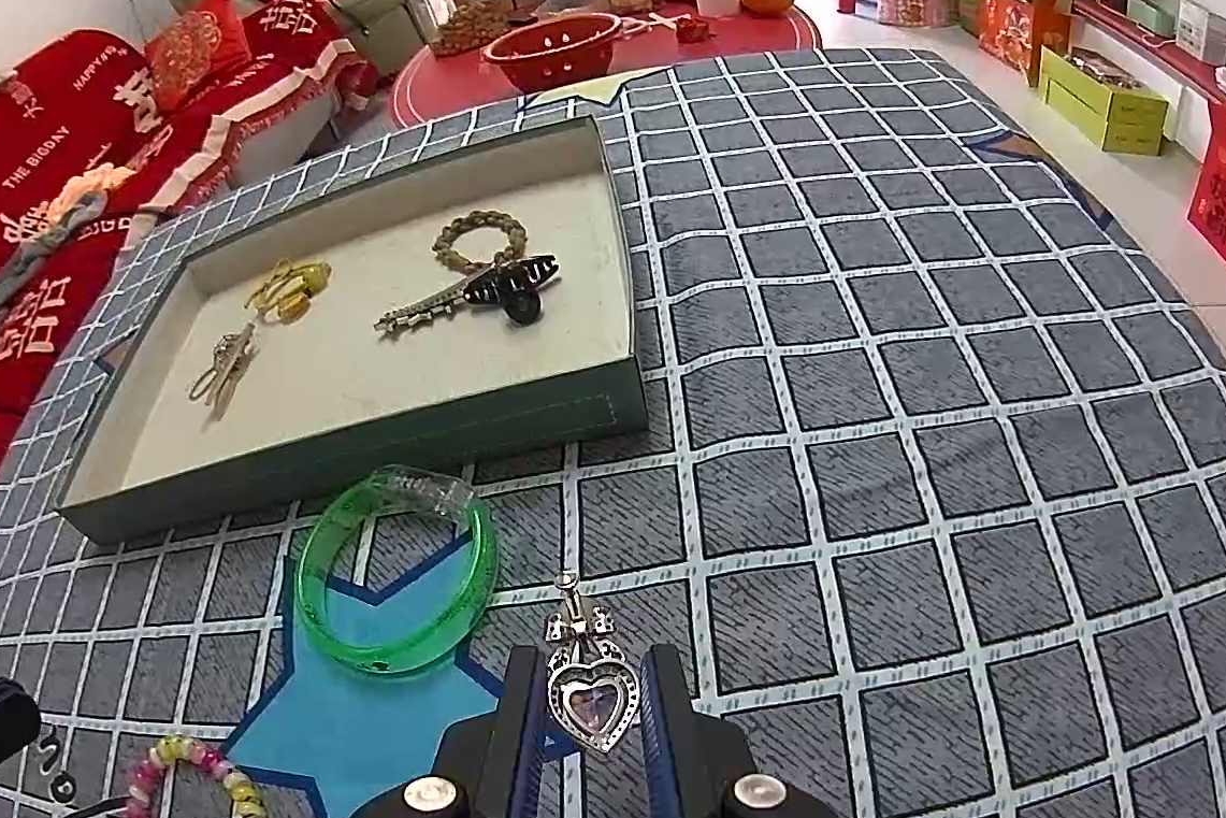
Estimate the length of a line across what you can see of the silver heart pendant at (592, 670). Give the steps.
Real size ≈ 3.2 cm
Edge pixels: (589, 598), (596, 751)
Size in the image = √((596 − 589)² + (751 − 598)²) = 153 px
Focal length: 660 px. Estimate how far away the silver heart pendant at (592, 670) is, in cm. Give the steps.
Distance = focal length × real size / size in the image = 660 × 3.2 / 153 = 13.8 cm
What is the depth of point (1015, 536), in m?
0.178
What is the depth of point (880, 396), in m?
0.220
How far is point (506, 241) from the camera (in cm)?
32.3
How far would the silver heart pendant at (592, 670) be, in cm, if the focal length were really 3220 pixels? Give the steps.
Distance = focal length × real size / size in the image = 3220 × 3.2 / 153 = 67.3 cm
